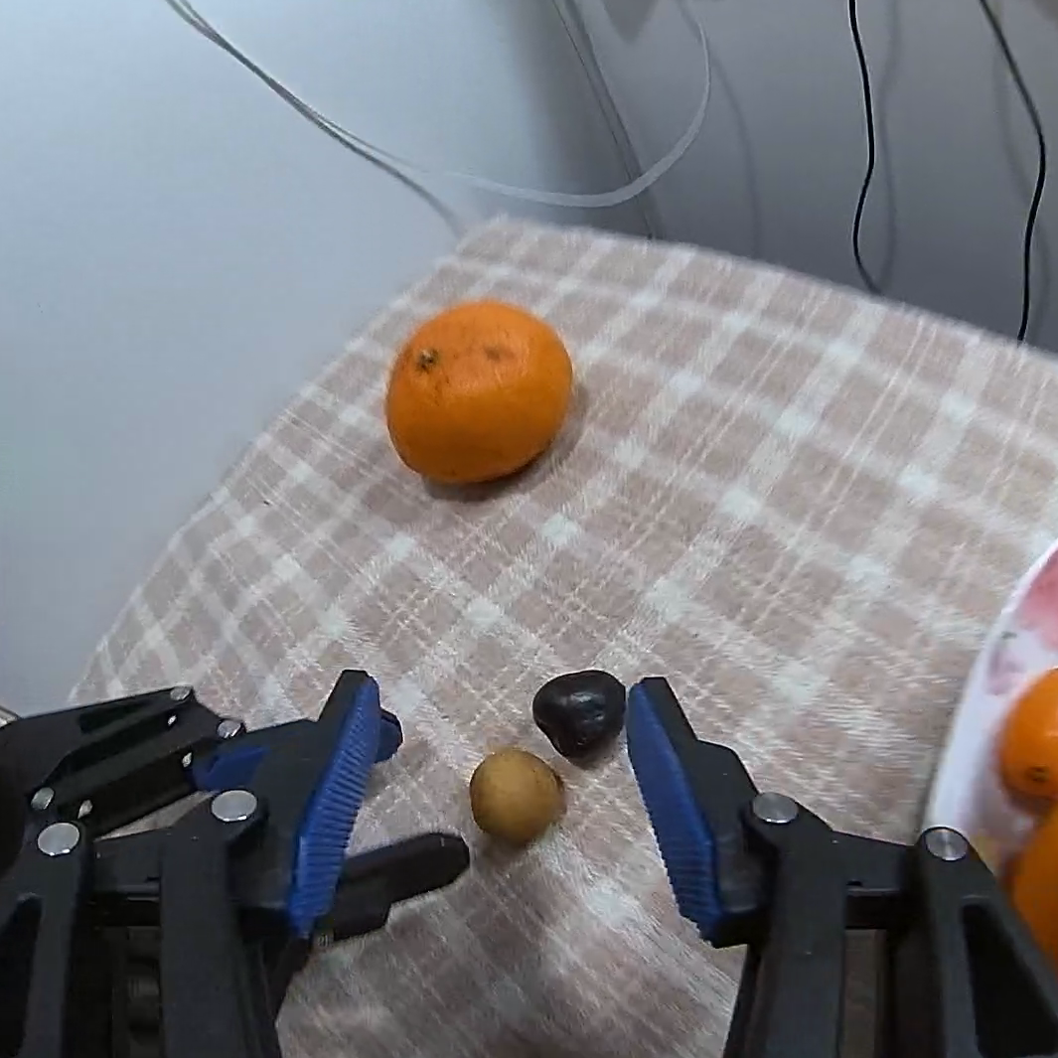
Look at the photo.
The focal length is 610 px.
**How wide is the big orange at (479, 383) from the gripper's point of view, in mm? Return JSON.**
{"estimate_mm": 66}

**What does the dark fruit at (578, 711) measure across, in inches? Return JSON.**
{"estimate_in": 1.0}

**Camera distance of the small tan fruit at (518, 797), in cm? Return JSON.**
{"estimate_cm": 14.8}

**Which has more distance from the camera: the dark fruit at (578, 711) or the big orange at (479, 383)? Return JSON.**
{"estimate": "big orange"}

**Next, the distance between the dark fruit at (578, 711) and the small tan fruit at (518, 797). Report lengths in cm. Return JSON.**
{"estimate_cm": 2.8}

